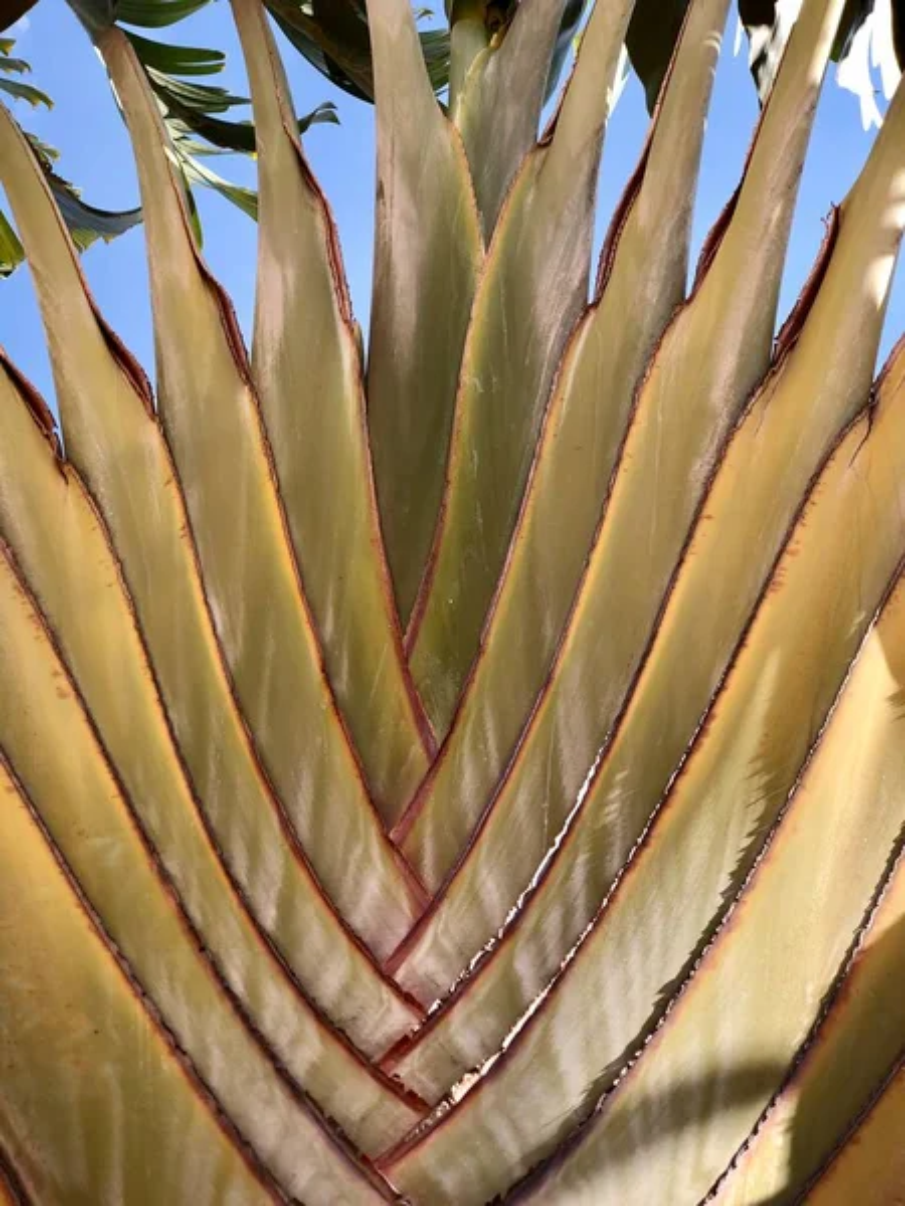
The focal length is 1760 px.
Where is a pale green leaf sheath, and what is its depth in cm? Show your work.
Location: (254, 545)
Endpoints: (109, 39), (375, 947)
Apparent size = √((375 − 109)² + (947 − 39)²) = 946 px
Physical size ≈ 110.0 cm
Distance from the camera = focal length × physical size ÷ apparent size = 1760 × 110.0 ÷ 946 = 204.7 cm
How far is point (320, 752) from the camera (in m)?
1.990
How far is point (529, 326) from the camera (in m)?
2.219
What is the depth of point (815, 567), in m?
1.900
